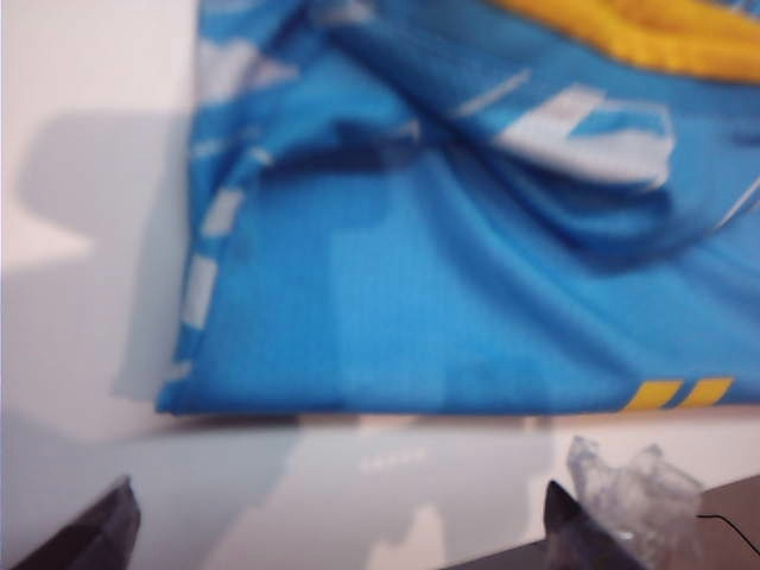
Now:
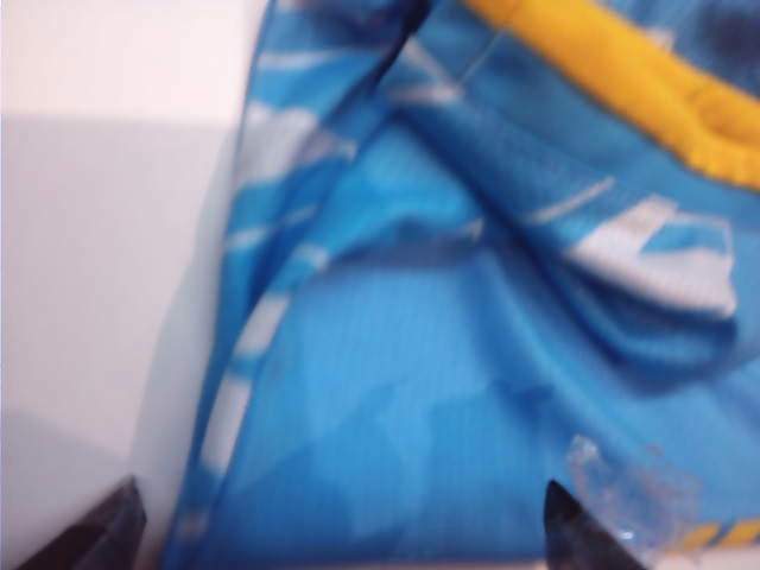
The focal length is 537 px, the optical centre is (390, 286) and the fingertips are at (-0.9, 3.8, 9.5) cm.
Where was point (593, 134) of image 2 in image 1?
[499, 33]
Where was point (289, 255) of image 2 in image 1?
[239, 157]
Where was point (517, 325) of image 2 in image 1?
[468, 216]
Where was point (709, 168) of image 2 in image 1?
[636, 57]
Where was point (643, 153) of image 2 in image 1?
[557, 47]
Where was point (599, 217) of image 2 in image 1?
[521, 107]
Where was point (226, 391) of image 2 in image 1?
[196, 267]
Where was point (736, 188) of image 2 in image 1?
[671, 75]
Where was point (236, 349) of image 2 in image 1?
[201, 234]
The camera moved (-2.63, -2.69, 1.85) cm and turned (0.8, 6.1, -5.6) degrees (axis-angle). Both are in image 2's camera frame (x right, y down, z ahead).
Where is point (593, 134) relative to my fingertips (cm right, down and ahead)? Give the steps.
In image 1: (499, 33)
Lens distortion: small
With the camera's turn undone = (499, 33) rotated by (-0.8, -6.1, 5.6) degrees = (463, 55)
Disparity in x = 463 - 593 = -130 px
Pixels from centre = 463 - 390 = 73 px
Depth = (focal length * move right - pixels from centre * move ahead) / disparity = (537 * (-2.63) - 73 * 1.85) / (-130) = (-1412.31 - 135.05) / (-130) = -1547.36 / (-130) = 11.9 cm
Right of the camera = (x - centre x) * depth / focal length = (593 - 390) * 11.9 / 537 = 4.5 cm
Down from the camera = (y - centre y) * depth / focal length = (134 - 286) * 11.9 / 537 = -3.4 cm
From the fingertips = (right, down, depth) - fingertips = (4.5, -3.4, 11.9) - (-0.9, 3.8, 9.5) = (5.4, -7.2, 2.4) cm
Between the fingers? no
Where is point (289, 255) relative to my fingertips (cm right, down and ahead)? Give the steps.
In image 1: (239, 157)
Lens distortion: small
With the camera's turn undone = (239, 157) rotated by (-0.8, -6.1, 5.6) degrees = (190, 143)
Disparity in y = 143 - 255 = -112 px
Pixels from centre = 143 - 286 = -143 px
Depth = (focal length * move down - pixels from centre * move ahead) / disparity = (537 * (-2.69) - (-143) * 1.85) / (-112) = (-1444.53 - (-264.55)) / (-112) = -1179.98 / (-112) = 10.5 cm
Right of the camera = (x - centre x) * depth / focal length = (289 - 390) * 10.5 / 537 = -2.0 cm
Down from the camera = (y - centre y) * depth / focal length = (255 - 286) * 10.5 / 537 = -0.6 cm
From the fingertips = (right, down, depth) - fingertips = (-2.0, -0.6, 10.5) - (-0.9, 3.8, 9.5) = (-1.1, -4.4, 1.0) cm
Between the fingers? no
